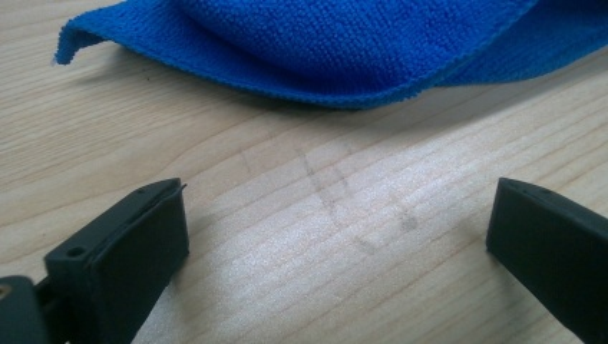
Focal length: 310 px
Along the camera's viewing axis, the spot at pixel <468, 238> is 4 inches out.
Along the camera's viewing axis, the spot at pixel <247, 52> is 5 inches out.
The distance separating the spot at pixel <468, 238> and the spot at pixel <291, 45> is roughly 3 inches.
